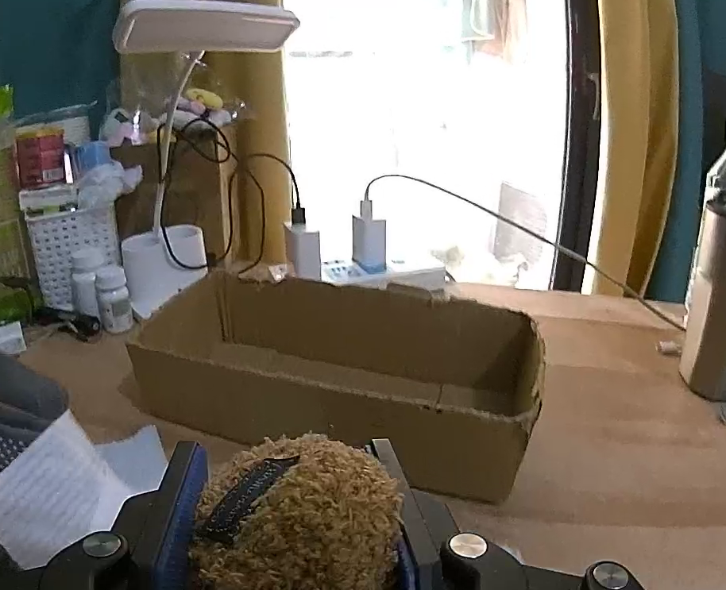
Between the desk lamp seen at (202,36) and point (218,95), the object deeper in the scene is point (218,95).
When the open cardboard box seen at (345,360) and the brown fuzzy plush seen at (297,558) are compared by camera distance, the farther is the open cardboard box.
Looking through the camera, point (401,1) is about 162.1 cm away.
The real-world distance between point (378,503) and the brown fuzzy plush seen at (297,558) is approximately 1.8 cm.
